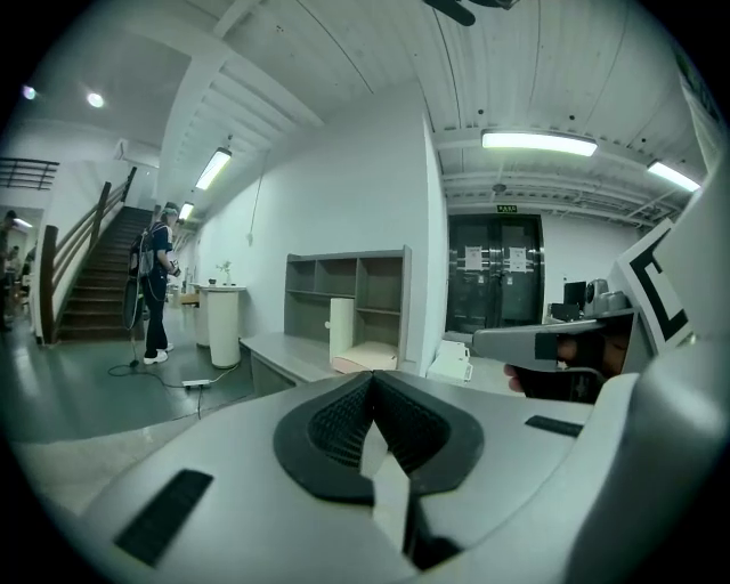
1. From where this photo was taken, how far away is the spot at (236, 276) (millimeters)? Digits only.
1781
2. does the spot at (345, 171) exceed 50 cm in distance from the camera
Yes.
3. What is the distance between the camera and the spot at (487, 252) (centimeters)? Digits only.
306
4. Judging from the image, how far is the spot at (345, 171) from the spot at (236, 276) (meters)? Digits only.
1.71
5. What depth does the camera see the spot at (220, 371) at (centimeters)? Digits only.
114
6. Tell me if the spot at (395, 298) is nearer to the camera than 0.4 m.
No.
